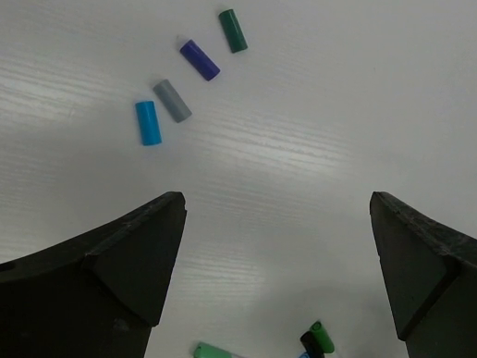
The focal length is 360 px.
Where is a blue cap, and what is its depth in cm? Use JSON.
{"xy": [190, 51], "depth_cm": 25.5}
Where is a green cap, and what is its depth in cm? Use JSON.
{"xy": [320, 334], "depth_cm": 33.2}
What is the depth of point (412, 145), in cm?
37.5
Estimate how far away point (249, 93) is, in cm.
28.6
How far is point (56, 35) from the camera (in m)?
0.222
